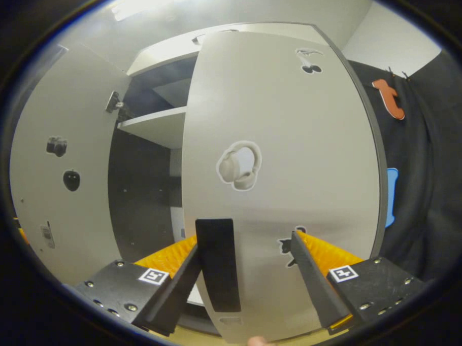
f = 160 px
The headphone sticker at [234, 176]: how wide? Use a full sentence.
From the image, the width of the headphone sticker at [234, 176] is estimated at 4.6 cm.
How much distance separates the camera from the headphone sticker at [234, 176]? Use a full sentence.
The distance between the lens and the headphone sticker at [234, 176] is 17.8 cm.
